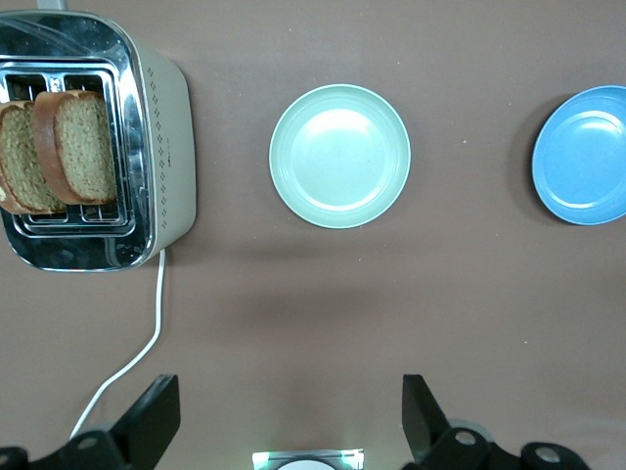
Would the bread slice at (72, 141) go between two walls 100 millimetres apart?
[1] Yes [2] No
1
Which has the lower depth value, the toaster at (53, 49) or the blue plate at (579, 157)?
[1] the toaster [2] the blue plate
1
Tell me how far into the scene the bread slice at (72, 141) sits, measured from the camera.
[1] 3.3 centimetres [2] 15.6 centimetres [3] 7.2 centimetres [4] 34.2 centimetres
4
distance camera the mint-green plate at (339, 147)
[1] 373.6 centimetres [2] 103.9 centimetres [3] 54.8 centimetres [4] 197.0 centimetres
3
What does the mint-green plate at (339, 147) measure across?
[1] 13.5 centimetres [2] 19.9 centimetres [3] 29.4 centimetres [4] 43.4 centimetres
2
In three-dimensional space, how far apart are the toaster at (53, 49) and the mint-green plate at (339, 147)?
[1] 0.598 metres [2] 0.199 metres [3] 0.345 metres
3
